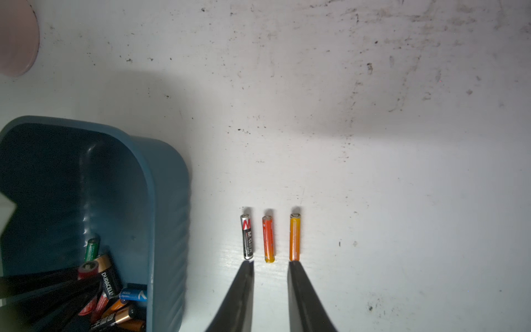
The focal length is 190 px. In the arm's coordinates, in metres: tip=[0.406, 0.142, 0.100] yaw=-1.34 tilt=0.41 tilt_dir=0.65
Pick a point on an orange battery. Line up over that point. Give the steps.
Orange battery: pixel (266, 220)
Spot straight below the gripper: (282, 210)
Offset right in the picture ≈ -0.015 m
Offset up in the picture ≈ -0.008 m
Picture right, in the arm's axes = (cos(yaw), sin(yaw)) = (cos(-1.34), sin(-1.34)) = (0.229, -0.973)
Picture up, in the arm's axes = (-sin(yaw), cos(yaw)) = (0.973, 0.229)
Move = offset right * picture right + offset up * picture up = -0.015 * (0.229, -0.973) + (-0.008) * (0.973, 0.229) = (-0.011, 0.013) m
Target = tip + move = (0.406, 0.142) + (-0.011, 0.013) = (0.395, 0.155) m
Distance to move = sqrt((-0.011)^2 + 0.013^2) = 0.017 m
Lined up before the move (within 0.02 m)? 0.017 < 0.02, so yes
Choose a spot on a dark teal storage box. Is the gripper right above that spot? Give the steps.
Dark teal storage box: pixel (87, 179)
Spot straight below the gripper: (282, 210)
Offset right in the picture ≈ -0.233 m
Offset up in the picture ≈ 0.021 m
Picture right, in the arm's axes = (cos(yaw), sin(yaw)) = (cos(-1.34), sin(-1.34)) = (0.229, -0.973)
Picture up, in the arm's axes = (-sin(yaw), cos(yaw)) = (0.973, 0.229)
Move = offset right * picture right + offset up * picture up = -0.233 * (0.229, -0.973) + 0.021 * (0.973, 0.229) = (-0.033, 0.232) m
Target = tip + move = (0.406, 0.142) + (-0.033, 0.232) = (0.373, 0.374) m
Distance to move = sqrt((-0.033)^2 + 0.232^2) = 0.234 m
Lined up (within 0.02 m)? 0.234 >= 0.02, so no
